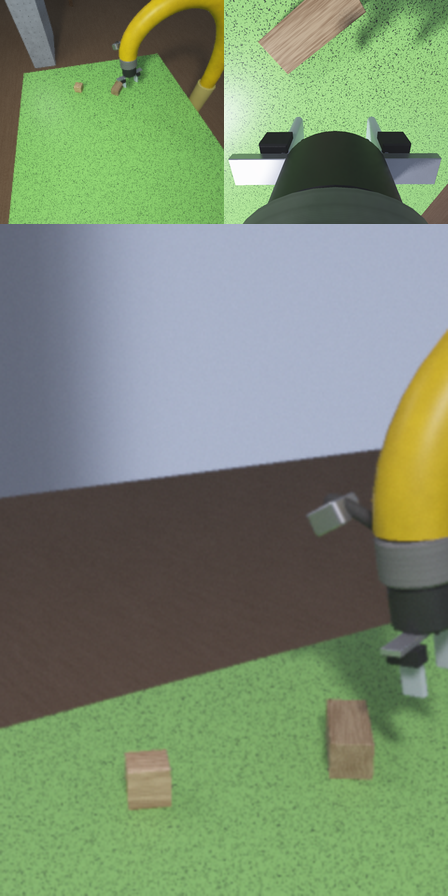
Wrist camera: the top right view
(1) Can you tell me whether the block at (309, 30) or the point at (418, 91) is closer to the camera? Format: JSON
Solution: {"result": "block at (309, 30)"}
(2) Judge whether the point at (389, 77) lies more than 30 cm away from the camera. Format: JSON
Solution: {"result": false}
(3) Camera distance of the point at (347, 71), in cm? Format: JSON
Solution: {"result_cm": 23.3}
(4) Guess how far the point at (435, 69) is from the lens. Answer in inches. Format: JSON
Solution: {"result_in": 9.6}
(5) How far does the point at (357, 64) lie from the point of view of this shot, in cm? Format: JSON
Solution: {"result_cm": 22.9}
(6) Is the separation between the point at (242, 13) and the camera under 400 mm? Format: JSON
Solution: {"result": true}
